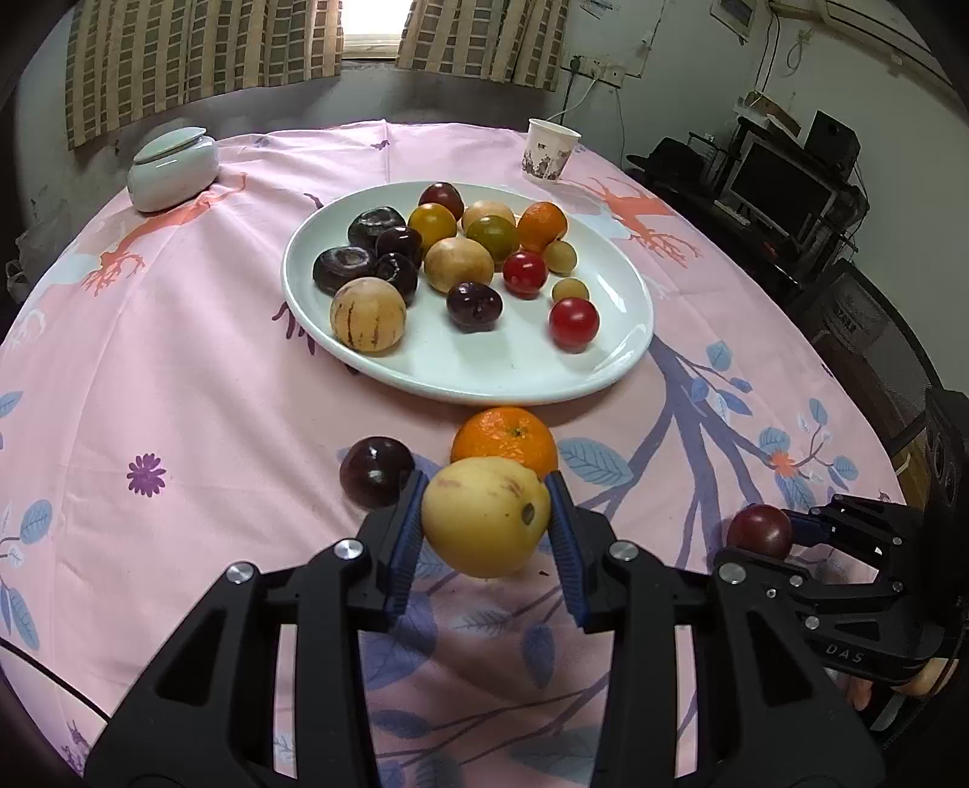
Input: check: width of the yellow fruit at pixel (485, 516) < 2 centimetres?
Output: no
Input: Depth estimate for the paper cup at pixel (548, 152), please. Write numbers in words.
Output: forty-one centimetres
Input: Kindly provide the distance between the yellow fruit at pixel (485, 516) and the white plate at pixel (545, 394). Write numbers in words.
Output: nine centimetres
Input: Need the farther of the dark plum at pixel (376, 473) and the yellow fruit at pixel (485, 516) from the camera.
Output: the dark plum
